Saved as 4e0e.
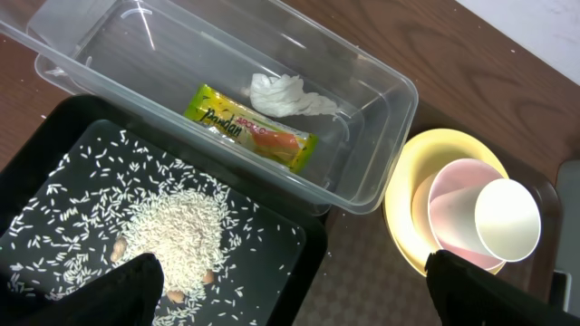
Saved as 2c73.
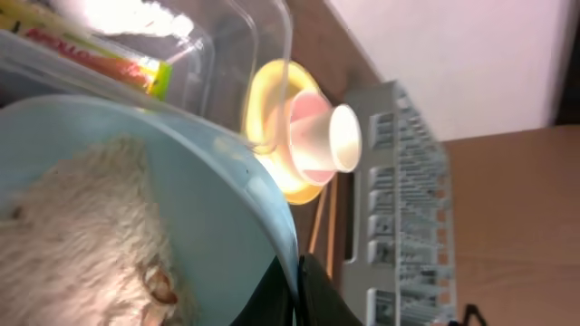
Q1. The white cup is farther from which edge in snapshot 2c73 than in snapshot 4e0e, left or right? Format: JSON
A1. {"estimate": "right"}

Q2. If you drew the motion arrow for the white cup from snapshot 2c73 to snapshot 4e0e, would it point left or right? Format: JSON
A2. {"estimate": "right"}

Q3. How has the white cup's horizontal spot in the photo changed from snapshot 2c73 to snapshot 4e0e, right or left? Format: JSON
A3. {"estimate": "right"}

